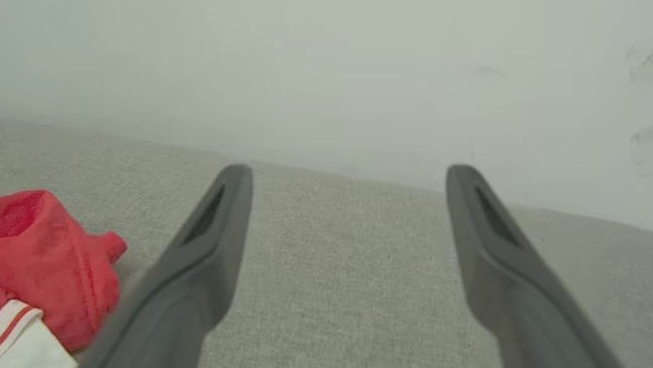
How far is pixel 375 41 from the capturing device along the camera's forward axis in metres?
0.56

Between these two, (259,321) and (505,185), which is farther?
(505,185)

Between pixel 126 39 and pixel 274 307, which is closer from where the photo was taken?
pixel 274 307

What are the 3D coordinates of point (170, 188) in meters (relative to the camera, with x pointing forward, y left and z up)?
(0.384, 0.121, -0.003)

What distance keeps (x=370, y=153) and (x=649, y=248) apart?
12.88 inches

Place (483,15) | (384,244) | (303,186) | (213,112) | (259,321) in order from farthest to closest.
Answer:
(213,112), (483,15), (303,186), (384,244), (259,321)

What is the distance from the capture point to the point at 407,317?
289 millimetres

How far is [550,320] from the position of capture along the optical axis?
7.1 cm

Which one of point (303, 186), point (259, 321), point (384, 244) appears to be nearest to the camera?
point (259, 321)

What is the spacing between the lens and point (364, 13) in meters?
0.54

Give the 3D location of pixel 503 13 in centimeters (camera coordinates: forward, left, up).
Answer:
(52.1, -19.6, 18.9)

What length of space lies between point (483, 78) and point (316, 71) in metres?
0.20

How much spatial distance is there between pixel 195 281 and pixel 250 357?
0.19m

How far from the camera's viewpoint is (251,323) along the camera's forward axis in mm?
272

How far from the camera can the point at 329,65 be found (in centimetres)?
58.0

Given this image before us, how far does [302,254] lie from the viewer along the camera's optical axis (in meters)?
0.33

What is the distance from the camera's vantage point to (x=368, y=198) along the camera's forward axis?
1.355 ft

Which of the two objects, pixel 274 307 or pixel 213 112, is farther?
pixel 213 112

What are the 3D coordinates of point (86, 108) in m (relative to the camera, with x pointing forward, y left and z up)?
(0.657, 0.320, 0.103)

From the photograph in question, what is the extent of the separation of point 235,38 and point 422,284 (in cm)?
39.6

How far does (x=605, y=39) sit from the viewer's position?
516mm

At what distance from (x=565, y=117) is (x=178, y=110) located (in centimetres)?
48.2

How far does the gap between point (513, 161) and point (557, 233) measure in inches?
8.64
